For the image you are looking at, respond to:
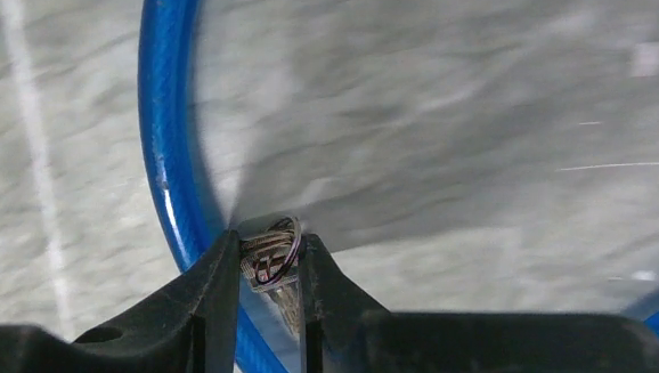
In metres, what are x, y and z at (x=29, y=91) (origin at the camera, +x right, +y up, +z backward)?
(-0.083, 0.026, -0.129)

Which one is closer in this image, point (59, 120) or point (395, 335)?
point (395, 335)

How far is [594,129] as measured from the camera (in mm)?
130

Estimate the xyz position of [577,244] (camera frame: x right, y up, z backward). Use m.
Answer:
(0.071, -0.017, -0.148)

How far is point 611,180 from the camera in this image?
13.7cm

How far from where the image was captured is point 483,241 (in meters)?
0.149

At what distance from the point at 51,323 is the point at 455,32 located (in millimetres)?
169

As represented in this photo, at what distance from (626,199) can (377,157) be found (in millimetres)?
68

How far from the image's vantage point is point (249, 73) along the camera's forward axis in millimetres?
125

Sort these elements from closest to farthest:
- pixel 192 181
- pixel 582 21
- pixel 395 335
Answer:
pixel 395 335, pixel 582 21, pixel 192 181

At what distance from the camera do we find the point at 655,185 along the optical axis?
137 millimetres

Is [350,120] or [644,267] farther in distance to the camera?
[644,267]

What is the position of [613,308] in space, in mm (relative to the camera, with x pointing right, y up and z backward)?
(88, -38, -160)

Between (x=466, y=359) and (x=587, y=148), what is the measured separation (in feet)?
0.381

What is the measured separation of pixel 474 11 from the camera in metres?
0.116

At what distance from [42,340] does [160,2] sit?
100 millimetres

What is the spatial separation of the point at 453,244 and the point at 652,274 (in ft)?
0.194

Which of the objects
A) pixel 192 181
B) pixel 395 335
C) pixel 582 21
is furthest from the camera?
pixel 192 181

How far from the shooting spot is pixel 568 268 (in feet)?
0.500

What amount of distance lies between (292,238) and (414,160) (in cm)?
3.9

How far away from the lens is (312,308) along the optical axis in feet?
0.293

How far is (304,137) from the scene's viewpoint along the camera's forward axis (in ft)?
0.438

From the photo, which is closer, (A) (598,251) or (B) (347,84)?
(B) (347,84)
